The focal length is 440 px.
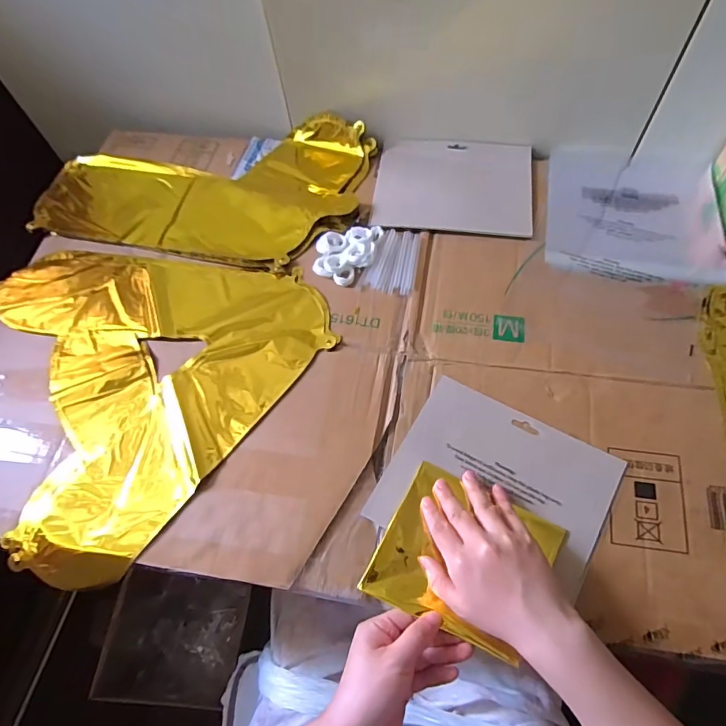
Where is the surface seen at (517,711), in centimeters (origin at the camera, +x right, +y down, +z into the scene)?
(17.2, 38.9, 43.0)

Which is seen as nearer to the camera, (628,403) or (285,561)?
(285,561)

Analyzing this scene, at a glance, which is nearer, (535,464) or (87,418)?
(535,464)

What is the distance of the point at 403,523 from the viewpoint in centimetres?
37.7

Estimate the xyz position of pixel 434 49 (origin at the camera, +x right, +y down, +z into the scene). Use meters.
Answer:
(0.088, -0.363, 0.588)

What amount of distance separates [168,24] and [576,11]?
0.838 meters

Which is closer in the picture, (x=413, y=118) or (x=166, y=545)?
(x=166, y=545)

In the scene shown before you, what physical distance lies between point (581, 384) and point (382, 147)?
0.428 meters

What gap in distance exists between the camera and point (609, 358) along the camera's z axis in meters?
0.452

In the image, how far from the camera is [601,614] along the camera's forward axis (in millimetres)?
330

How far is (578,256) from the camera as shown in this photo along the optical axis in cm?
53.0

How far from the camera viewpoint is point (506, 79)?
595mm

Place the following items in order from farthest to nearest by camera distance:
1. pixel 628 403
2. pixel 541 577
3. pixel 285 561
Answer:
pixel 628 403 → pixel 285 561 → pixel 541 577

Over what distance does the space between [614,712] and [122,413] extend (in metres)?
0.489

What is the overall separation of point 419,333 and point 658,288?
0.272 m

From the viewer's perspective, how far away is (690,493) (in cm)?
37.4

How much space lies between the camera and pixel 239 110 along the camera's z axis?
3.825 feet

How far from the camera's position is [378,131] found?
0.654 metres

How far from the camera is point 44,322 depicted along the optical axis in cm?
54.7

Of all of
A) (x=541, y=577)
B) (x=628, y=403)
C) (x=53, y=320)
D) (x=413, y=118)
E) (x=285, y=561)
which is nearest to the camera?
(x=541, y=577)

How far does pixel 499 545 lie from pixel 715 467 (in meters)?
0.237

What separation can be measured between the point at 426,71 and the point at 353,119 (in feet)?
0.345

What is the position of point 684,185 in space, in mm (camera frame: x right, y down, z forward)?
(442, -236, 628)
